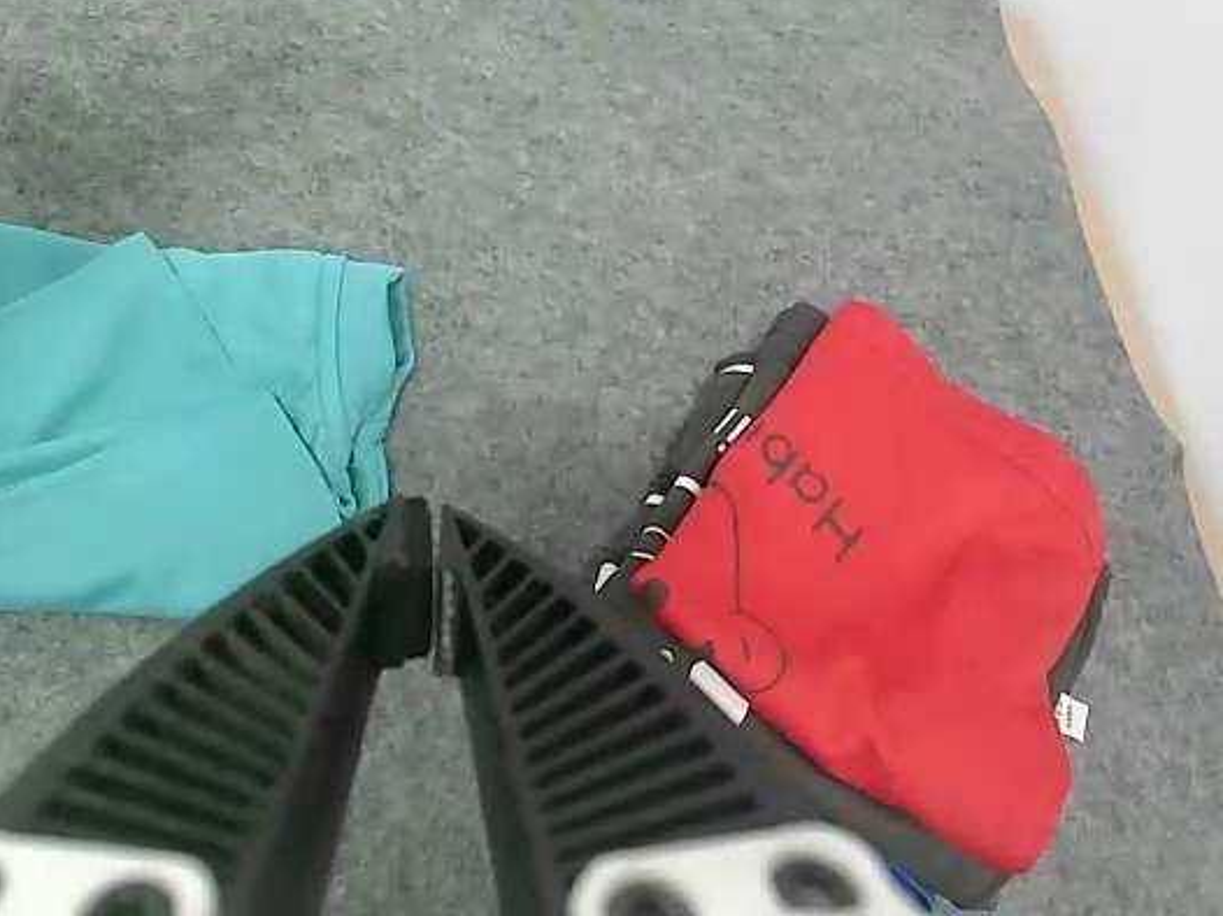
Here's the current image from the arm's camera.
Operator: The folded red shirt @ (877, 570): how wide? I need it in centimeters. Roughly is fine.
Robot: 13 centimeters.
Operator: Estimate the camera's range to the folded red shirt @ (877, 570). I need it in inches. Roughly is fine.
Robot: 14 inches.
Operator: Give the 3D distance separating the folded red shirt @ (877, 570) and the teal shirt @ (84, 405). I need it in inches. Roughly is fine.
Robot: 11 inches.
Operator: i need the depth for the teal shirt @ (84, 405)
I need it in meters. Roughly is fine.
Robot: 0.33 meters.
